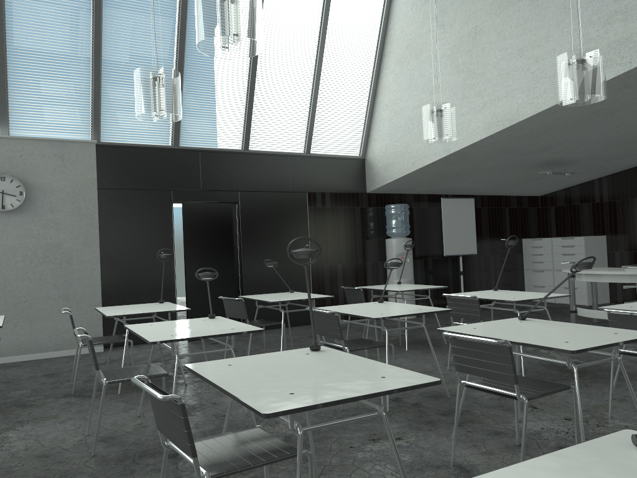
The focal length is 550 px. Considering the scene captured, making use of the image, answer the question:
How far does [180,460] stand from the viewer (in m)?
3.09

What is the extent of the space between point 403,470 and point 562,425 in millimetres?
1857

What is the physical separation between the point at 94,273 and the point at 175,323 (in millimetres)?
3162

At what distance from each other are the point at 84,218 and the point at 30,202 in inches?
23.1

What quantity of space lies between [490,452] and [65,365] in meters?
4.59

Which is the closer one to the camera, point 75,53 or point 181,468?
point 181,468

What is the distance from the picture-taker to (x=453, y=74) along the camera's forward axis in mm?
7037

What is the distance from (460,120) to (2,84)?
17.7 ft

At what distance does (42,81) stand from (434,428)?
578cm

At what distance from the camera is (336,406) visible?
3.98 metres

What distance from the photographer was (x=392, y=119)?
26.8 ft

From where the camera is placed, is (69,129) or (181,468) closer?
(181,468)

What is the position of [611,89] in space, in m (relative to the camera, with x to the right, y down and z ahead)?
(2.90, -1.48, 5.46)

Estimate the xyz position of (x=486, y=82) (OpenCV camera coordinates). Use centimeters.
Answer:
(199, -186, 655)

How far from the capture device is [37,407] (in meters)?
4.26

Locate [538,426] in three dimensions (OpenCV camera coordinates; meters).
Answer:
(1.36, 1.16, 3.40)

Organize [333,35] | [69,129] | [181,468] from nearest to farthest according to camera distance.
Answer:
[181,468]
[69,129]
[333,35]

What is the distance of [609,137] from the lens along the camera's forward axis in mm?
7181

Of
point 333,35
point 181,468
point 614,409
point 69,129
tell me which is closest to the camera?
point 181,468

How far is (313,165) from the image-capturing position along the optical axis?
8.31 metres

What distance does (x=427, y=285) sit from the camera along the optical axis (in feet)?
21.1

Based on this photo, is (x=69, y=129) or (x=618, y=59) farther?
(x=69, y=129)

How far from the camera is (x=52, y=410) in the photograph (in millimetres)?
4161
